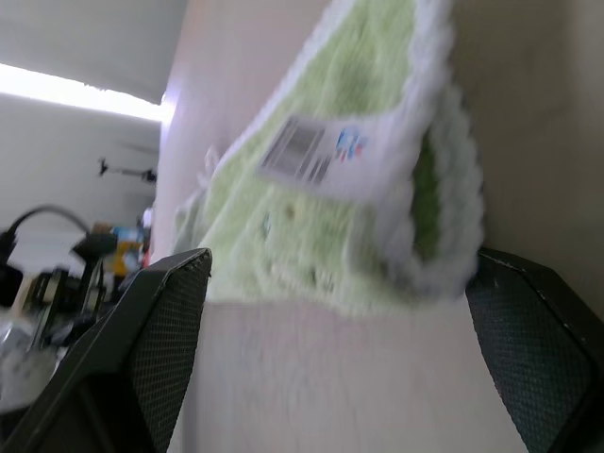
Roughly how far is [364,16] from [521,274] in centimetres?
9.5

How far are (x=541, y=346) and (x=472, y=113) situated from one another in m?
0.060

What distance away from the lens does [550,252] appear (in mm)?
84

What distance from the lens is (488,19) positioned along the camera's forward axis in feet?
0.319

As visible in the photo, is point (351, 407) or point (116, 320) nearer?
point (116, 320)

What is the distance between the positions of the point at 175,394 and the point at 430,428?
81mm

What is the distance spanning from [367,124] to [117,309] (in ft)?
0.250

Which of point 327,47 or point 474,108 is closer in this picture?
point 474,108

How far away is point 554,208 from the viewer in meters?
0.084

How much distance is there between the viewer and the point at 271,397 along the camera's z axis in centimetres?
21.4

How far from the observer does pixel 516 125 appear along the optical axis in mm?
90

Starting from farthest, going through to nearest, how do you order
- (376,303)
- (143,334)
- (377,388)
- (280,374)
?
(280,374), (377,388), (376,303), (143,334)

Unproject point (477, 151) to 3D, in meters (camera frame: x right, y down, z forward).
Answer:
(0.045, -0.018, 0.092)

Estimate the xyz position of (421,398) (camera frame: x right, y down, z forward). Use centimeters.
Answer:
(3.9, 5.5, 11.7)

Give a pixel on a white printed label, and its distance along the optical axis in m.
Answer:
(316, 152), 0.111 m

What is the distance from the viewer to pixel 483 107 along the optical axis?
0.097 m

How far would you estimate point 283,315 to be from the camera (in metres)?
0.202

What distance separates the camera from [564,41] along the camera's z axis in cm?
8.3
